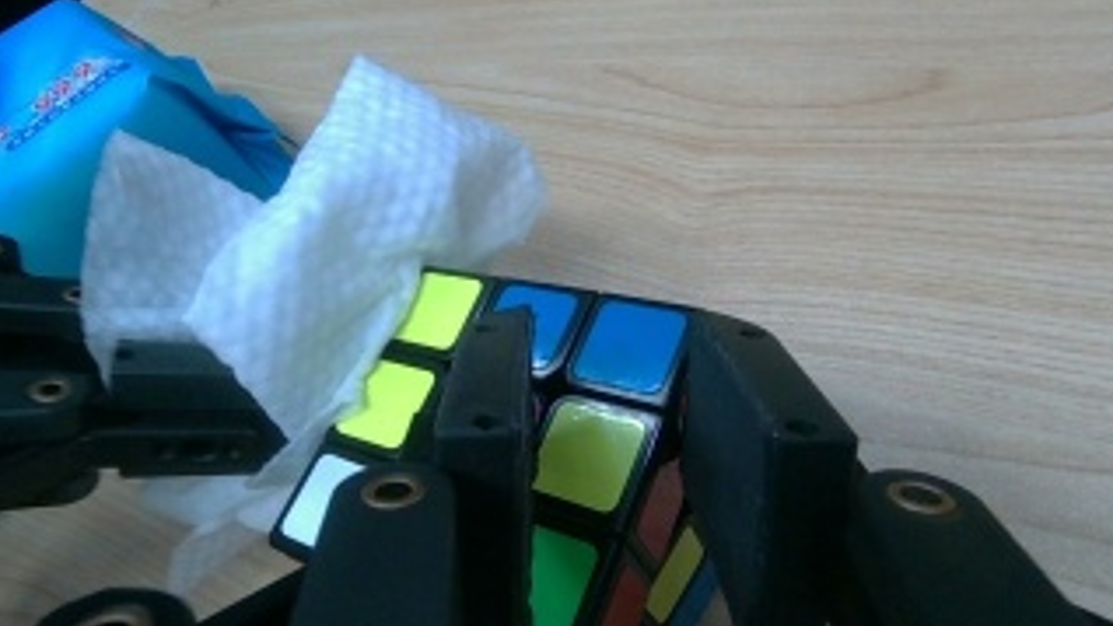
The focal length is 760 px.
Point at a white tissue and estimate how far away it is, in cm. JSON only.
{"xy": [274, 281], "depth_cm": 12.6}
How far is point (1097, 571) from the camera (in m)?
0.125
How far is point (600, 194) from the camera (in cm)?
21.4
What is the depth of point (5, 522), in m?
0.230
